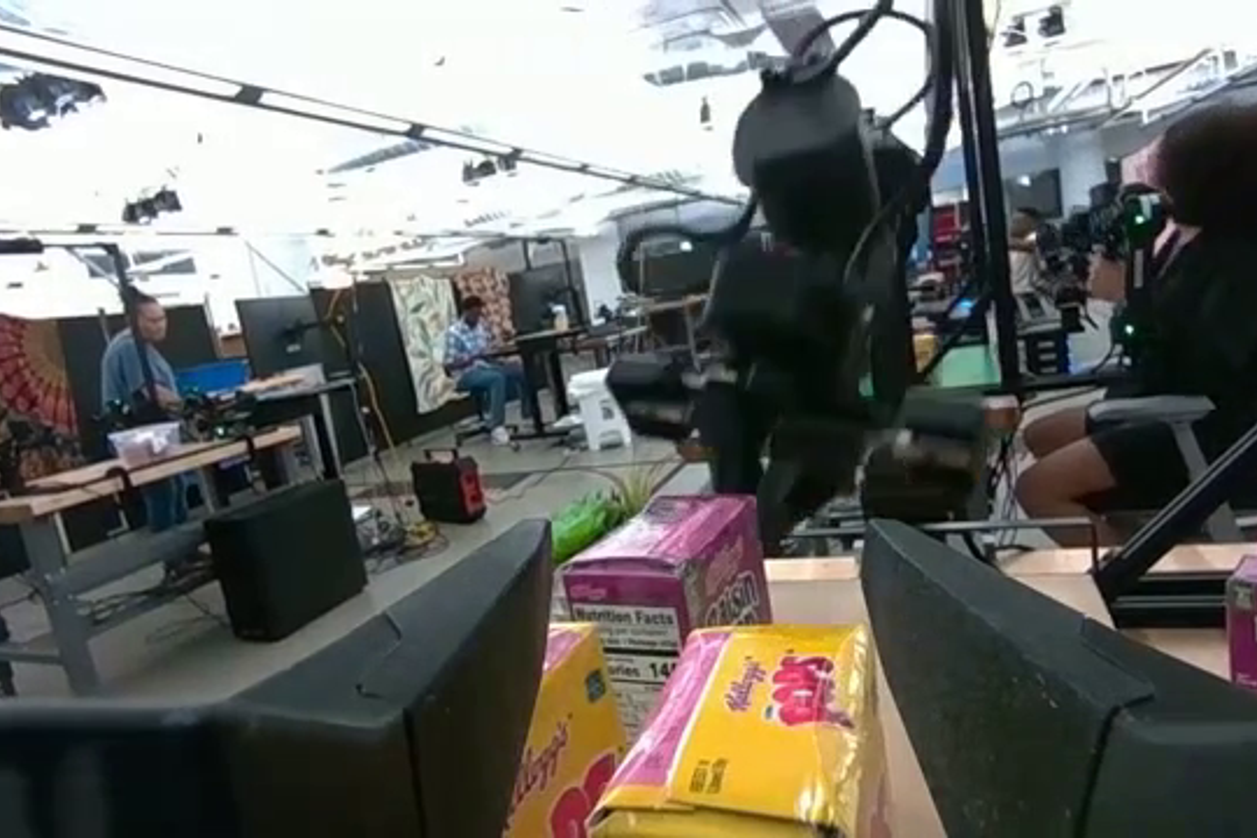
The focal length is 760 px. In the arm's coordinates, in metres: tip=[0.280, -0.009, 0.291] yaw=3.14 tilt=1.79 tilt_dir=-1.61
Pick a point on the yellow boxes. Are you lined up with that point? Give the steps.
Yellow boxes: at (713, 746)
Where the gripper would land, going straight down: (756, 811)
Gap right in the image: about -0.005 m
Gap up in the image: about 0.017 m
Image right, in the arm's axes = (cos(yaw), sin(yaw)) = (cos(3.14), sin(3.14)) = (-1.000, 0.002)
Image up, in the arm's axes = (-sin(yaw), cos(yaw)) = (-0.002, -1.000)
Move = gap right * image right + gap up * image up = -0.005 * (-1.000, 0.002) + 0.017 * (-0.002, -1.000) = (0.005, -0.017) m
Goal = tip + move = (0.280, -0.009) + (0.005, -0.017) = (0.285, -0.026) m
Distance to move = sqrt(0.005^2 + (-0.017)^2) = 0.018 m
Lined up (within 0.02 m)? 0.018 < 0.02, so yes
